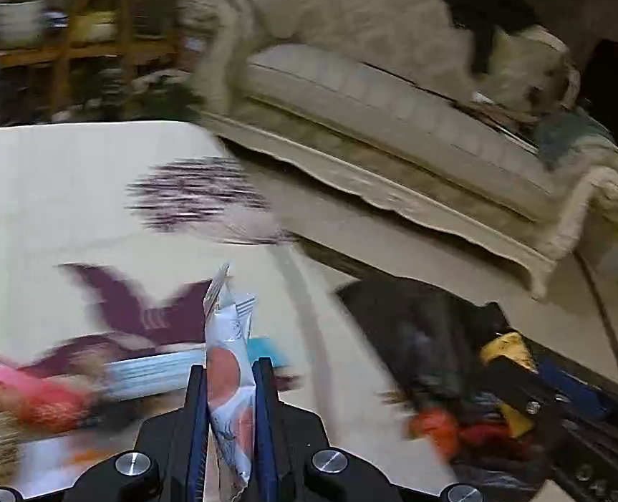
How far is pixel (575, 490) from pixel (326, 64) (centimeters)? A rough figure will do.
Around 160 centimeters
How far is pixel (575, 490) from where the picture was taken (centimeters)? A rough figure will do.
Around 11 centimeters
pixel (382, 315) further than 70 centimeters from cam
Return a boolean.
False
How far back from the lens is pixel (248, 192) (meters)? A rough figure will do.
Around 0.35 meters
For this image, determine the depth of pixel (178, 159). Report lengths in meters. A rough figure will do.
Around 0.36 meters
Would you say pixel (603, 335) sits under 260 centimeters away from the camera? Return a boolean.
True
